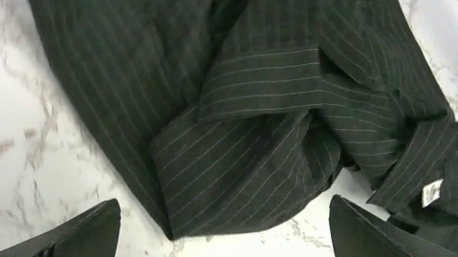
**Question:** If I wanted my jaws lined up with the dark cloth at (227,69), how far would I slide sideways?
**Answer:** right by 0.2 centimeters

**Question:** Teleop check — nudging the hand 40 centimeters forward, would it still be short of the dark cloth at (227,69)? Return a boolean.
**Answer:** false

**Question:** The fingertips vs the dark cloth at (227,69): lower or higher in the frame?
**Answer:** lower

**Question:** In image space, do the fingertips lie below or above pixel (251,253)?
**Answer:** above

